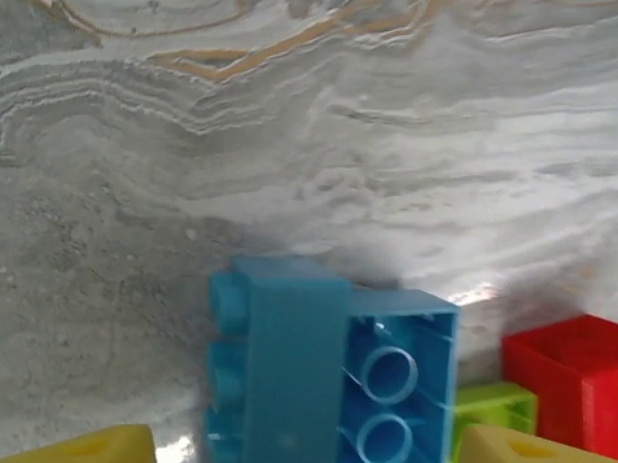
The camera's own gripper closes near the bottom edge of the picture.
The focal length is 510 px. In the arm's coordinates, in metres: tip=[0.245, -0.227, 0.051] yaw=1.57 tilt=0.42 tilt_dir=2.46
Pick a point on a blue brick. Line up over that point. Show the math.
Blue brick: at (332, 374)
Going straight down, the gripper lands at: (297, 437)
Gap right in the picture ≈ 0.007 m
Gap up in the picture ≈ 0.012 m
Picture right, in the arm's axes = (cos(yaw), sin(yaw)) = (cos(1.57), sin(1.57)) = (0.001, 1.000)
Picture up, in the arm's axes = (-sin(yaw), cos(yaw)) = (-1.000, 0.001)
Move = gap right × picture right + gap up × picture up = 0.007 × (0.001, 1.000) + 0.012 × (-1.000, 0.001) = (-0.012, 0.007) m
Target = tip + move = (0.245, -0.227) + (-0.012, 0.007) = (0.233, -0.220) m
Distance to move = √((-0.012)² + 0.007²) = 0.014 m
Lined up to begin with (within 0.02 m)? 0.014 < 0.02, so yes
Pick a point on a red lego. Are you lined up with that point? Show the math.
Red lego: at (608, 380)
Going straight down, the gripper lands at: (297, 437)
Gap right in the picture ≈ 0.076 m
Gap up in the picture ≈ 0.003 m
Picture right, in the arm's axes = (cos(yaw), sin(yaw)) = (cos(1.57), sin(1.57)) = (0.001, 1.000)
Picture up, in the arm's axes = (-sin(yaw), cos(yaw)) = (-1.000, 0.001)
Move = gap right × picture right + gap up × picture up = 0.076 × (0.001, 1.000) + 0.003 × (-1.000, 0.001) = (-0.003, 0.076) m
Target = tip + move = (0.245, -0.227) + (-0.003, 0.076) = (0.242, -0.151) m
Distance to move = √((-0.003)² + 0.076²) = 0.076 m
Lined up (within 0.02 m)? 0.076 ≥ 0.02, so no
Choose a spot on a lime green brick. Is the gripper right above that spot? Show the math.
Lime green brick: at (504, 403)
Going straight down, the gripper lands at: (297, 437)
Gap right in the picture ≈ 0.063 m
Gap up in the picture ≈ -0.009 m (measured in the arm's xy plane; from this camera angle, the point appears above the landing spot)
Picture right, in the arm's axes = (cos(yaw), sin(yaw)) = (cos(1.57), sin(1.57)) = (0.001, 1.000)
Picture up, in the arm's axes = (-sin(yaw), cos(yaw)) = (-1.000, 0.001)
Move = gap right × picture right + gap up × picture up = 0.063 × (0.001, 1.000) + (-0.009) × (-1.000, 0.001) = (0.009, 0.063) m
Target = tip + move = (0.245, -0.227) + (0.009, 0.063) = (0.254, -0.164) m
Distance to move = √(0.009² + 0.063²) = 0.064 m
Lined up (within 0.02 m)? 0.064 ≥ 0.02, so no
